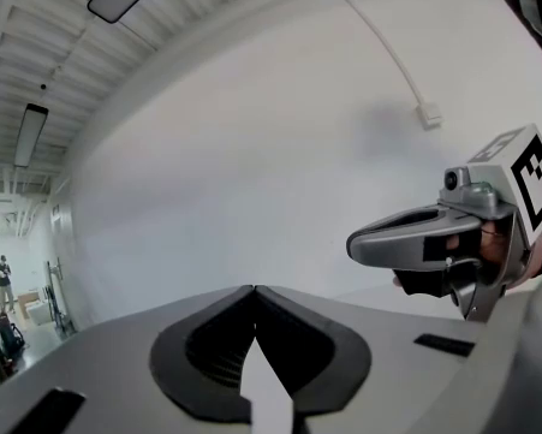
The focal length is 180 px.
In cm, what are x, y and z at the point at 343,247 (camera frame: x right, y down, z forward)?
(27.3, 11.6, 67.2)

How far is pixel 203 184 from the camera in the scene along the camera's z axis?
0.822 meters

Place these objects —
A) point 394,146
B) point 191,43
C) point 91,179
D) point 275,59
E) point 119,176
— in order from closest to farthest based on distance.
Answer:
point 394,146 → point 275,59 → point 191,43 → point 119,176 → point 91,179

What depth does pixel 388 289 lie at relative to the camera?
24.45 inches

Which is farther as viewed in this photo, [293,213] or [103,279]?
[103,279]

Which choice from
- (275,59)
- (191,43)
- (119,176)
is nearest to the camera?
(275,59)

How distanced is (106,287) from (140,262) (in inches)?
28.16

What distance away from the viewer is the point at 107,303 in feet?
4.041

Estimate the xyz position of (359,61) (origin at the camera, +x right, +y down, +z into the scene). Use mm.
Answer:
(397, -646, 579)

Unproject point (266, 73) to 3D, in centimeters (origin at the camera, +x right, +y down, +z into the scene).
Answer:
(-1.1, -66.3, 69.4)

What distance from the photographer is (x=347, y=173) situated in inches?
25.46

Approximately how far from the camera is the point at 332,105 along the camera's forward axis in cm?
63.5

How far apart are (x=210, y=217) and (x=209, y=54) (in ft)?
3.065

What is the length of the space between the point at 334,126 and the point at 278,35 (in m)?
0.589

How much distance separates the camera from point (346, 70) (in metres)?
0.599

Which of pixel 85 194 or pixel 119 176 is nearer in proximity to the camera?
pixel 119 176

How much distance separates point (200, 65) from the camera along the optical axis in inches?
30.99

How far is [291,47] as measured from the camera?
2.122 ft

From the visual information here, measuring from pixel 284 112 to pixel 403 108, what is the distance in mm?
485

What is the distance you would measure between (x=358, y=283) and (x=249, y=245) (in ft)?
1.533

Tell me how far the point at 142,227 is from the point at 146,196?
202mm

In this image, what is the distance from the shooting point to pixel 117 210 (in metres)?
1.058

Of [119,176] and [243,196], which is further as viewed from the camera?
[119,176]
